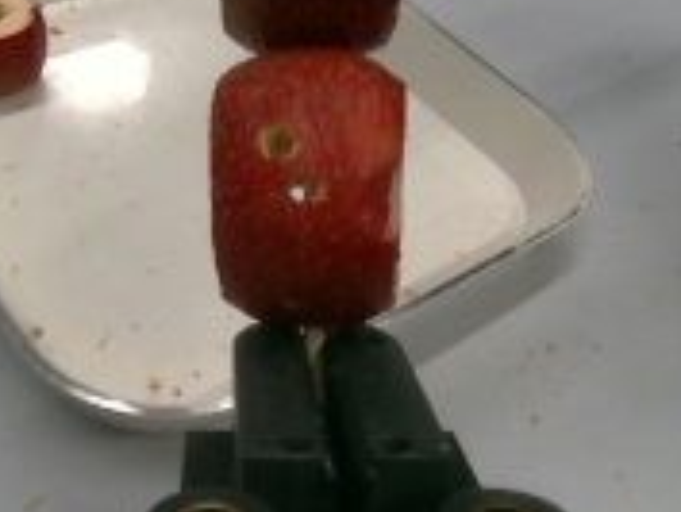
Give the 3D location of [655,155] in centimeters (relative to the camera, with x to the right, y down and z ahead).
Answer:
(9.2, -2.9, 26.6)

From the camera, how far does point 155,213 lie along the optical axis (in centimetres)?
19.0

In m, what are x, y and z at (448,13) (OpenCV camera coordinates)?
(0.034, -0.079, 0.292)

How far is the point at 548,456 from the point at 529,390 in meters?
0.02

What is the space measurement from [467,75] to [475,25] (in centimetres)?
5.9

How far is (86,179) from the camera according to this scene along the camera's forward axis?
0.628 feet

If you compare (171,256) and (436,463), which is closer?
(436,463)

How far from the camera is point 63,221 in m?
0.18

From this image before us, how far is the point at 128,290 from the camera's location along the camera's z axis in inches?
6.81

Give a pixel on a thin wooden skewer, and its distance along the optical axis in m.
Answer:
(313, 348), 0.093 m

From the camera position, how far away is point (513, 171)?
233mm

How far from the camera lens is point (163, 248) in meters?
0.18

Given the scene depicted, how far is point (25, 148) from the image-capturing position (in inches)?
7.62

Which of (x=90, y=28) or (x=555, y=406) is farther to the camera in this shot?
(x=90, y=28)

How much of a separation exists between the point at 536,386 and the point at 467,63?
96 mm

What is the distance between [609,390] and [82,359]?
0.12 metres

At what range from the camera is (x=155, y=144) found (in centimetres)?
20.6

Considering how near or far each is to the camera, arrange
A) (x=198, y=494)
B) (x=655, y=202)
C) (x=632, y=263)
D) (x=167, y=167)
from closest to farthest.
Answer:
(x=198, y=494) < (x=167, y=167) < (x=632, y=263) < (x=655, y=202)
